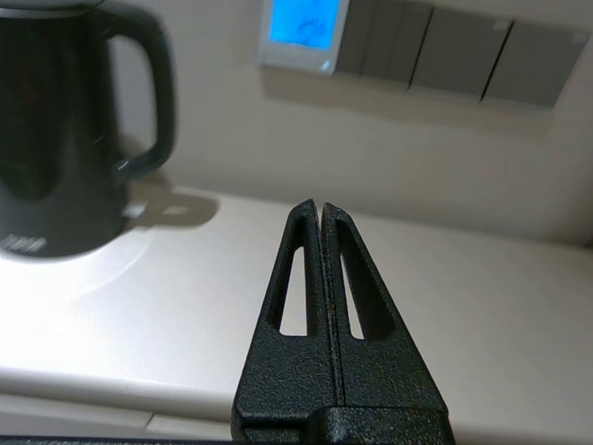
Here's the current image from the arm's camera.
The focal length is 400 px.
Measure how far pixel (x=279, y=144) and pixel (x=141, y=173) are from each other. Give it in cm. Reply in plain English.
Roughly 18.4 centimeters.
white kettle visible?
no
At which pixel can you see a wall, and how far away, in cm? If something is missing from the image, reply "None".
(x=235, y=123), 50.1 centimeters
